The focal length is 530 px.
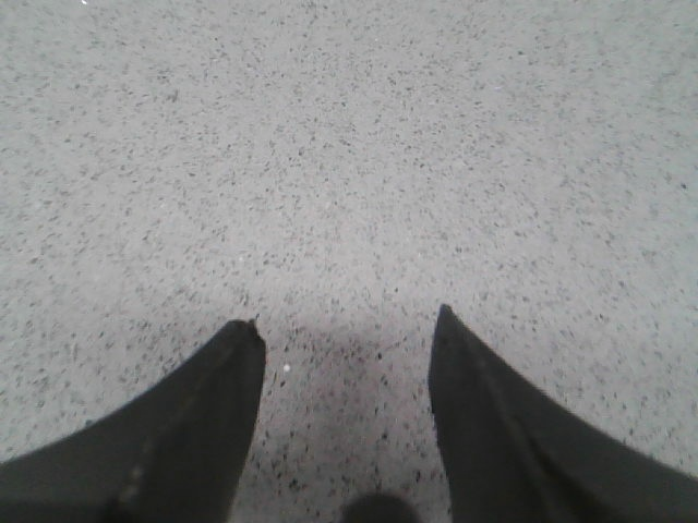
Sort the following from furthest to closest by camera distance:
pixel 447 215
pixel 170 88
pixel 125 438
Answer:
pixel 170 88, pixel 447 215, pixel 125 438

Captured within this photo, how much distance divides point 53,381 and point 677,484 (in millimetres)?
223

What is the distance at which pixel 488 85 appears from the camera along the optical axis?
0.301m

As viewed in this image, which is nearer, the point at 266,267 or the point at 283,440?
the point at 283,440

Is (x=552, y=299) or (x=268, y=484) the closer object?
(x=268, y=484)

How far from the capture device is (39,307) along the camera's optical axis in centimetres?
23.1

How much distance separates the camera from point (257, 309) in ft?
0.778

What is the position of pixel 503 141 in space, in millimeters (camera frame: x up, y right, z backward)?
(51, 82, -286)

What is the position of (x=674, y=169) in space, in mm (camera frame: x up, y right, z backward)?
(36, 172, -285)

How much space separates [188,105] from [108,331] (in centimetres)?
12.3

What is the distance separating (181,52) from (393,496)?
24.5cm

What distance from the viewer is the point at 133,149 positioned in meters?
0.267

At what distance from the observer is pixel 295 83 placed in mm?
292

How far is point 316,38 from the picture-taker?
30.7cm

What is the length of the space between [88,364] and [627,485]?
0.698 ft

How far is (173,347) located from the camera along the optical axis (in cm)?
22.8

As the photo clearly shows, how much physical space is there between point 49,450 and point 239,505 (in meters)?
0.153

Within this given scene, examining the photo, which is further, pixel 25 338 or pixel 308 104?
pixel 308 104

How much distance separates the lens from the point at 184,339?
229 mm

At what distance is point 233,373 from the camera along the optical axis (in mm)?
104

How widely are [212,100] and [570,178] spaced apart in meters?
0.192

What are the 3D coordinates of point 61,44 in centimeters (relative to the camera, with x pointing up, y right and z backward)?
(10.5, -15.6, -29.2)

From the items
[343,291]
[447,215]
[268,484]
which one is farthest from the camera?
[447,215]
